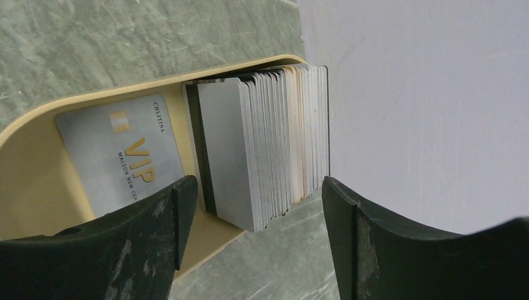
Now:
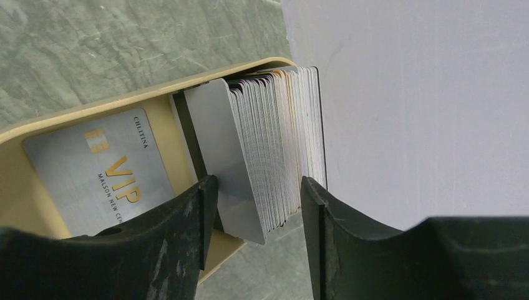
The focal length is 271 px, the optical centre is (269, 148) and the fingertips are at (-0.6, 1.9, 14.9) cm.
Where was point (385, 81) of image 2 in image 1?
[394, 82]
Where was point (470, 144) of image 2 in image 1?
[472, 145]
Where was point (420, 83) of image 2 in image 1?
[427, 85]
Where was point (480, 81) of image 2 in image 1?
[485, 86]
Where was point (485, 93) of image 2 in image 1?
[489, 97]
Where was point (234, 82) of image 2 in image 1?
[248, 74]
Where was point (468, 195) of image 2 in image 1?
[469, 195]
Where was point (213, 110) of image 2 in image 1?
[222, 101]
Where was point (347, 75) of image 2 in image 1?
[357, 75]
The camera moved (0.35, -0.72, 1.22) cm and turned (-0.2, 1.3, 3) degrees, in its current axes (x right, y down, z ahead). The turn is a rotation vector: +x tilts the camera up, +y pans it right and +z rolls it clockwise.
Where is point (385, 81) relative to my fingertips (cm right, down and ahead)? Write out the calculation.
Same point in image 1: (394, 82)
Lens distortion: small
Without the rotation = (394, 82) rotated by (0.2, -1.3, -3) degrees = (383, 75)
Parallax in y = 75 - 81 = -6 px, too small to triangulate
Estimated depth ~ 19.9 cm
Right of the camera = (x - centre x) * depth / focal length = (385 - 269) * 19.9 / 271 = 8.5 cm
Down from the camera = (y - centre y) * depth / focal length = (81 - 148) * 19.9 / 271 = -4.9 cm
From the fingertips = (right, down, depth) - fingertips = (8.5, -4.9, 19.9) - (-0.6, 1.9, 14.9) = (9.1, -6.8, 5.0) cm
Would closing now pinch that exact spot? no
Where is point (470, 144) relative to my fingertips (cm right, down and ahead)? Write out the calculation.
Same point in image 1: (472, 145)
Lens distortion: small
Without the rotation = (472, 145) rotated by (0.2, -1.3, -3) degrees = (462, 134)
Parallax in y = 134 - 144 = -10 px
Pixels from centre = 134 - 148 = -14 px
Depth = (focal length * move down - pixels from centre * move ahead) / parallax = (271 * (-0.72) - (-14) * 1.22) / (-10) = (-195.12 - (-17.08)) / (-10) = -178.04 / (-10) = 17.8 cm
Right of the camera = (x - centre x) * depth / focal length = (470 - 269) * 17.8 / 271 = 13.2 cm
Down from the camera = (y - centre y) * depth / focal length = (144 - 148) * 17.8 / 271 = -0.3 cm
From the fingertips = (right, down, depth) - fingertips = (13.2, -0.3, 17.8) - (-0.6, 1.9, 14.9) = (13.8, -2.2, 2.9) cm
Would closing now pinch that exact spot? no
